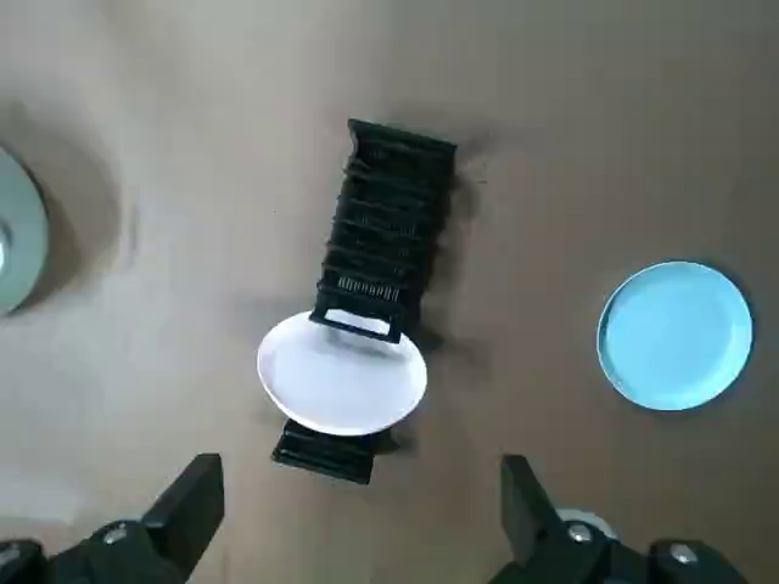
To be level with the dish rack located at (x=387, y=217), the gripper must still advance 41.3 centimeters.
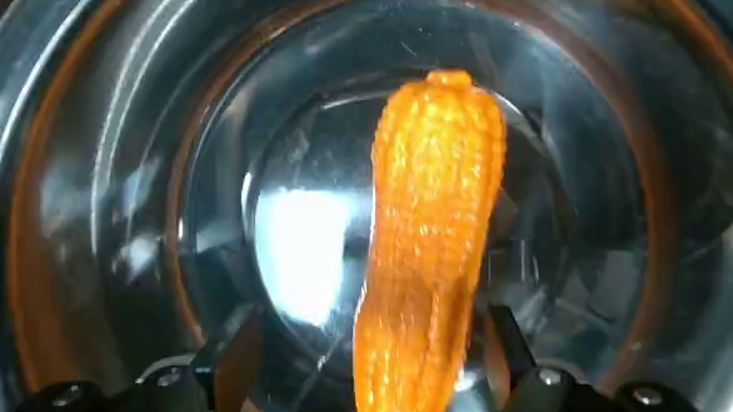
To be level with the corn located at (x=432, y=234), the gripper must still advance 1.0 centimeters.
